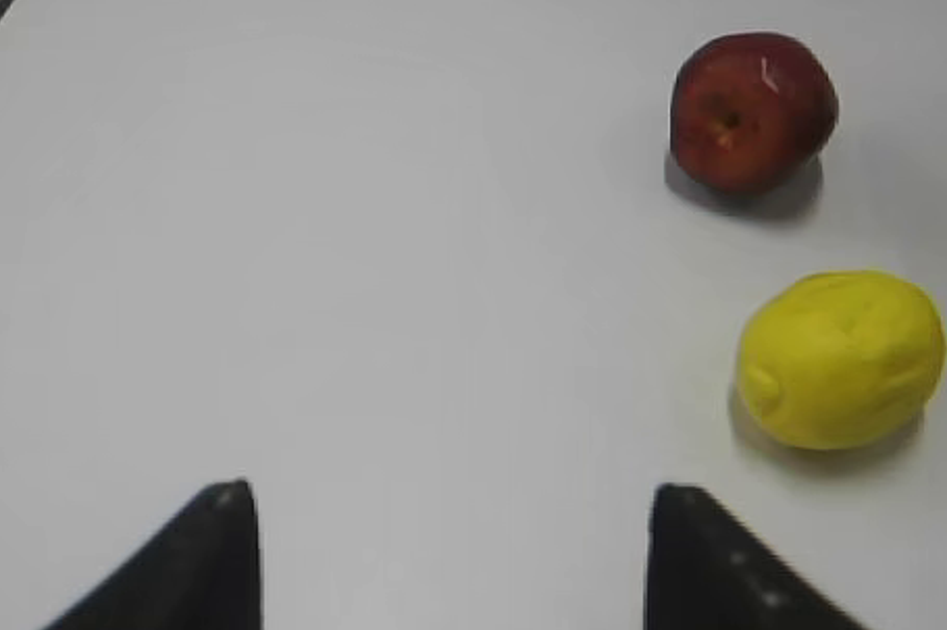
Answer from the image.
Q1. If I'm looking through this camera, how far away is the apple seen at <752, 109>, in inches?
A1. 16.4 in

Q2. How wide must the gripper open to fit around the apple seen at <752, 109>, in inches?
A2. 2.6 in

